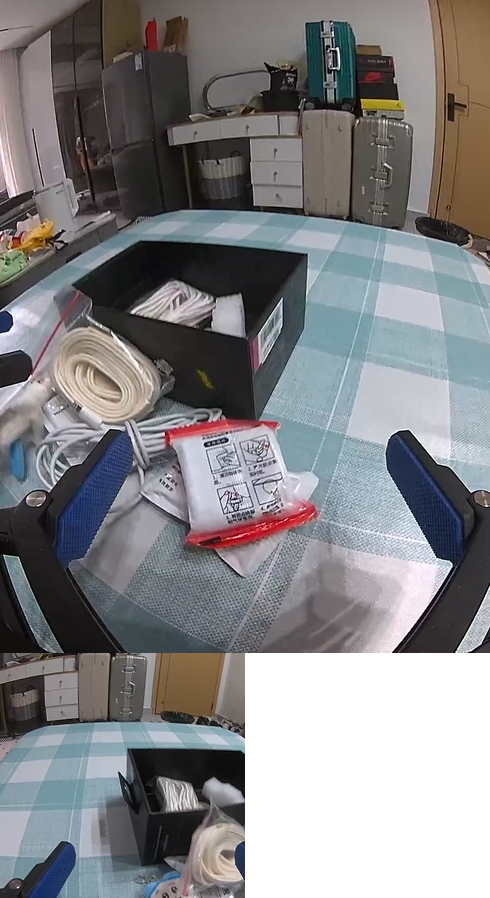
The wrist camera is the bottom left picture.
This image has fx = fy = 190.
Does the camera see the black box at (170, 834) from a shorter distance than pixel (115, 703)?
Answer:
yes
Does the camera see the white foam block at (222, 792) from a shorter distance than the bagged cream coil at (219, 856)?
Answer:
no
Does the camera see pixel (237, 714) from a shorter distance than the teal checked tablecloth at (39, 792)?
Answer:
no
Does the camera see pixel (184, 720) from a shorter distance than pixel (217, 807)?
Answer:
no
Does the camera see pixel (212, 714) from a shorter distance than pixel (80, 824)?
Answer:
no
please estimate depth for pixel (166, 758)
In centimetres, please. Just the number.
Answer:
24.4
